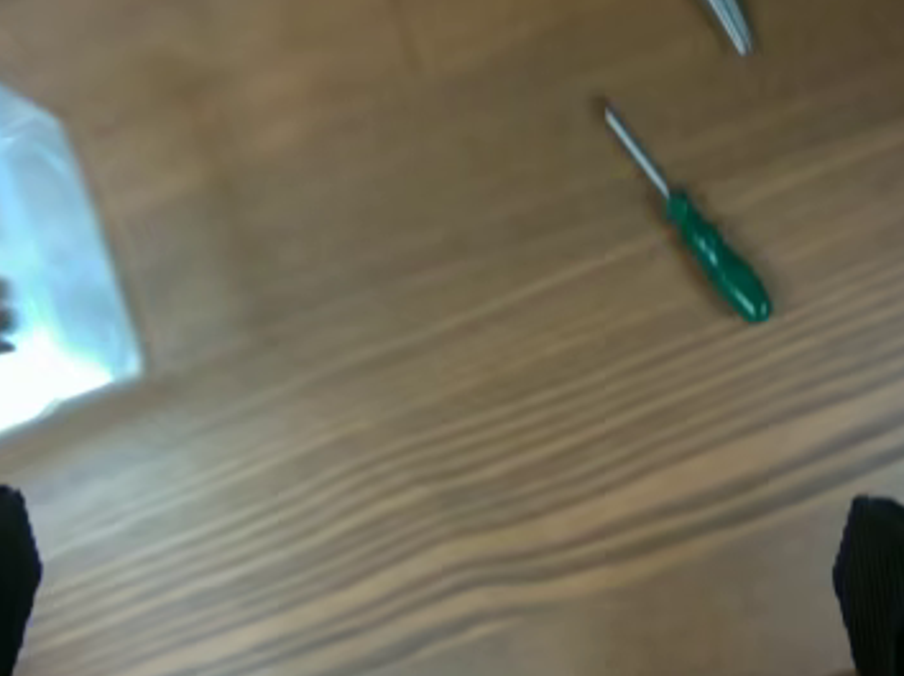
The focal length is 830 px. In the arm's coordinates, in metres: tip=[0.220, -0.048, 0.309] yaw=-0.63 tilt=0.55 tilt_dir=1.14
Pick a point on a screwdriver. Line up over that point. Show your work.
Screwdriver: at (734, 279)
Spot straight below the gripper: (512, 370)
Gap right in the picture: about 0.104 m
Gap up in the picture: about 0.045 m
Picture right, in the arm's axes = (cos(yaw), sin(yaw)) = (cos(-0.63), sin(-0.63)) = (0.808, -0.589)
Picture up, in the arm's axes = (-sin(yaw), cos(yaw)) = (0.589, 0.808)
Move = gap right * picture right + gap up * picture up = 0.104 * (0.808, -0.589) + 0.045 * (0.589, 0.808) = (0.111, -0.025) m
Goal = tip + move = (0.220, -0.048) + (0.111, -0.025) = (0.331, -0.073) m
Distance to move = sqrt(0.111^2 + (-0.025)^2) = 0.114 m
Lined up already (within 0.02 m)? 0.114 >= 0.02, so no
